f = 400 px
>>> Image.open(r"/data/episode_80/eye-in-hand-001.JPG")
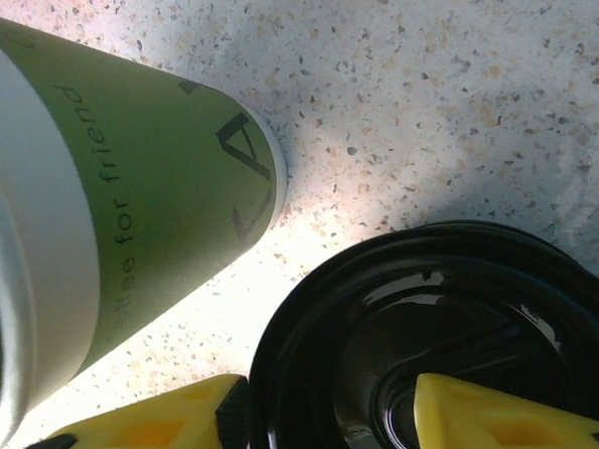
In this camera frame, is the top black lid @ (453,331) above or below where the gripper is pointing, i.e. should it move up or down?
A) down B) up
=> B
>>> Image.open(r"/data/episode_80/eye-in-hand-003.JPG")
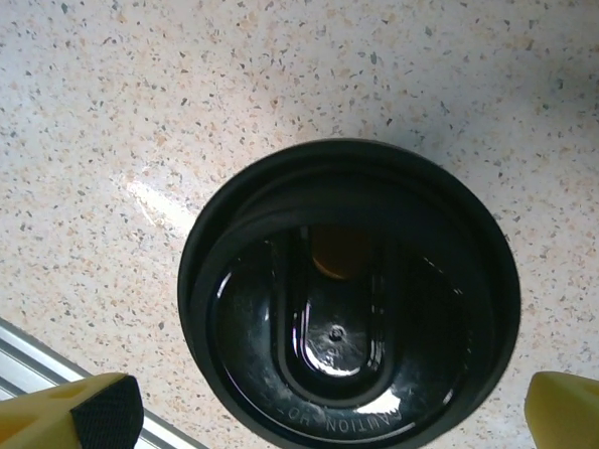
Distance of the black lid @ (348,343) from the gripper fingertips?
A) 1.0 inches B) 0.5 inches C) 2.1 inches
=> B
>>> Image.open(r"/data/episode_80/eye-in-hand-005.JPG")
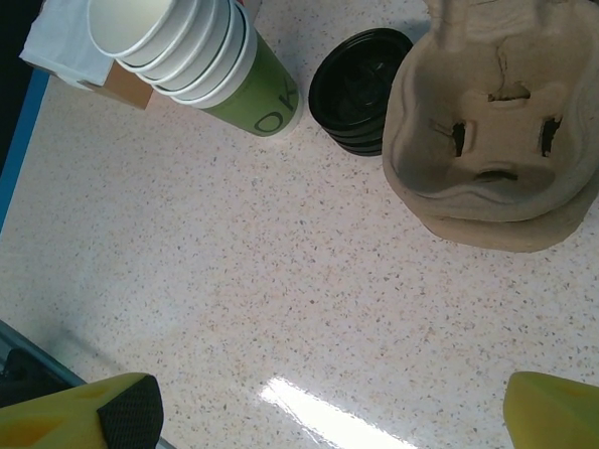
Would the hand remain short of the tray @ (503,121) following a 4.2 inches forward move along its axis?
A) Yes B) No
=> A
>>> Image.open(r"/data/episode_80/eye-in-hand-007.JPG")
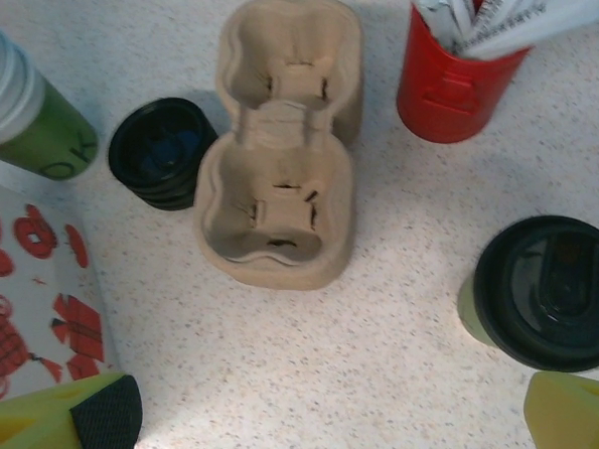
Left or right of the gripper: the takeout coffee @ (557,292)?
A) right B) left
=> A
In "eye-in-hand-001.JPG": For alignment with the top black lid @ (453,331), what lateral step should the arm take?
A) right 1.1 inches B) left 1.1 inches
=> A
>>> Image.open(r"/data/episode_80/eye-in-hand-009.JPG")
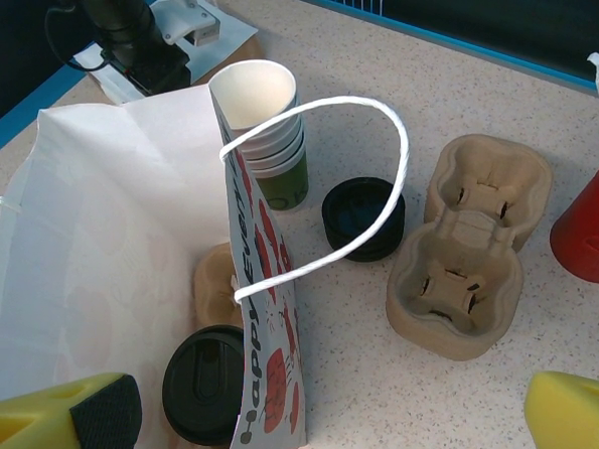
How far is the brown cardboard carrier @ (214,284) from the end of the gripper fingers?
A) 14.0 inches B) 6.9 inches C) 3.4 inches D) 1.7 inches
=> A
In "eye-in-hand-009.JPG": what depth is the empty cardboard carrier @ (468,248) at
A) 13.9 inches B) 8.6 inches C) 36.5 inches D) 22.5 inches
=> A
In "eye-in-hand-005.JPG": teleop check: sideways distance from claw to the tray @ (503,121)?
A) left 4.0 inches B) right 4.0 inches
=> B
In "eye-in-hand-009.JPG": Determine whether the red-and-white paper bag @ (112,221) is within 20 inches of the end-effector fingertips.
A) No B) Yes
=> B
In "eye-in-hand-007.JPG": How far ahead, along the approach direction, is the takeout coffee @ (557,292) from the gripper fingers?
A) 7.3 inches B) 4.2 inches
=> B
